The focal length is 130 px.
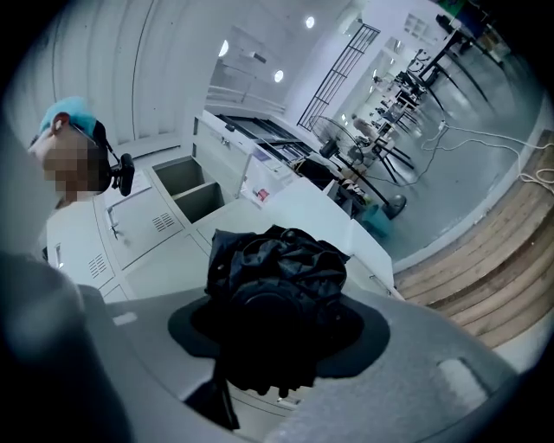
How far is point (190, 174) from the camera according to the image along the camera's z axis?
0.698m

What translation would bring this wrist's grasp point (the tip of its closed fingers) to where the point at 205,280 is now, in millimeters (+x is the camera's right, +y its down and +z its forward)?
(-213, 142, 244)

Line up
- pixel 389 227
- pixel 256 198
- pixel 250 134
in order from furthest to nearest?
1. pixel 250 134
2. pixel 389 227
3. pixel 256 198

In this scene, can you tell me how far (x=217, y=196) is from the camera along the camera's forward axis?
2.431ft

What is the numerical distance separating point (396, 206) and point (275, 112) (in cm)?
574.7

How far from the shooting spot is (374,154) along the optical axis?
4.852 ft

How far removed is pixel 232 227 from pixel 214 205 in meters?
0.369

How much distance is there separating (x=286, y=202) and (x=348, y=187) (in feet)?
6.740

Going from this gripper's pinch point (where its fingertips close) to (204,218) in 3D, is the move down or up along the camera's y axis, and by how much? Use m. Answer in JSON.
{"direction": "up", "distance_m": 0.048}

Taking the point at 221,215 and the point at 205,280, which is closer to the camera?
the point at 205,280

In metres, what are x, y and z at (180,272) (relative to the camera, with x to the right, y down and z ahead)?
(-0.292, 0.169, 0.326)

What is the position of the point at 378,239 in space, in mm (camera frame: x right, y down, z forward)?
(1006, 218, 1105)

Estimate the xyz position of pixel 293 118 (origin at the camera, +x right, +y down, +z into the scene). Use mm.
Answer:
(705, -4193, 4803)

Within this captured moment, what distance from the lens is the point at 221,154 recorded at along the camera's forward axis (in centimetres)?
51.5

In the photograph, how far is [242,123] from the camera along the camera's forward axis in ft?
11.168

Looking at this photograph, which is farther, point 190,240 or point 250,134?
point 250,134

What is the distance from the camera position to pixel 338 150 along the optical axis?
126.4 centimetres

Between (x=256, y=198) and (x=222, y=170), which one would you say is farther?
(x=256, y=198)

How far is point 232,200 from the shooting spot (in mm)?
669

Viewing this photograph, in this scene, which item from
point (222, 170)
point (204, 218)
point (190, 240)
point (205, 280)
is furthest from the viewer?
point (222, 170)

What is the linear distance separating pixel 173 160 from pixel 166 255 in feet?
1.715

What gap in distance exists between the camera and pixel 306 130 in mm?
4885

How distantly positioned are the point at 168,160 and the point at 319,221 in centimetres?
88.0

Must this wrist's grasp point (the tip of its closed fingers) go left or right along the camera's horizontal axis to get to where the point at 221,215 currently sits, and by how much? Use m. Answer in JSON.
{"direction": "left", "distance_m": 0.224}

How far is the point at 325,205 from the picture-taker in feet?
2.753

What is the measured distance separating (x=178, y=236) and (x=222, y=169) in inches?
13.51

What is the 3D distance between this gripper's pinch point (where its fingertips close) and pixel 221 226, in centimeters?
43.5
